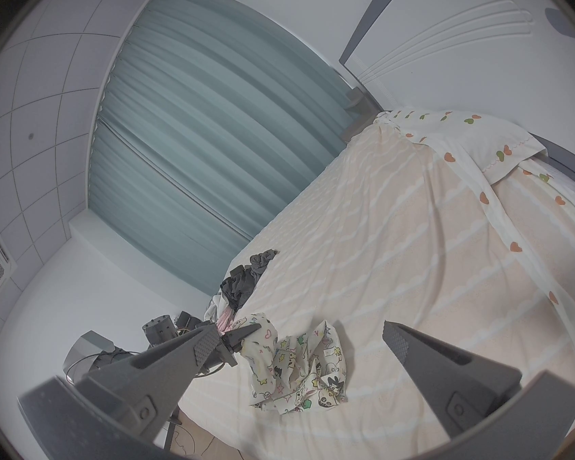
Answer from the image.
- Give me the range from the camera to the surface at (190, 241).
Options: 348.9 centimetres | 131.9 centimetres | 81.1 centimetres | 214.6 centimetres
- 214.6 centimetres
- whether the surface at (222, 272) is farther from the viewer than the surface at (335, 166)
Options: No | Yes
- Yes
- Is the surface at (321, 342) or the surface at (412, 263) the nearer one?
Options: the surface at (412, 263) | the surface at (321, 342)
- the surface at (412, 263)
- At what distance from the camera does the surface at (329, 212) appear?
Options: 124.9 centimetres | 70.9 centimetres | 22.8 centimetres | 40.2 centimetres
- 70.9 centimetres
- If I'm looking through this camera, how far away is the surface at (345, 112)?
Options: 270.2 centimetres | 129.5 centimetres
- 129.5 centimetres
- Estimate how far the surface at (335, 166) lies from the surface at (321, 342) in the physical scene.
Options: 54.1 centimetres | 96.1 centimetres | 170.9 centimetres
- 96.1 centimetres
- How much distance lies between the surface at (412, 263) and the surface at (190, 241), point to point?
Options: 240.4 centimetres | 57.7 centimetres | 117.8 centimetres | 28.3 centimetres
- 240.4 centimetres
